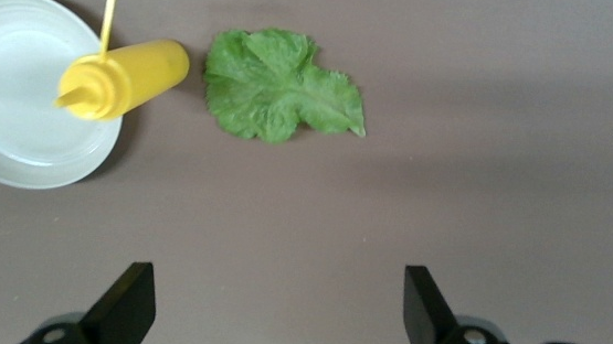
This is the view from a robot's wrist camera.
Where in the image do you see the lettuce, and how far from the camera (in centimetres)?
(x=281, y=87), 41.6 centimeters

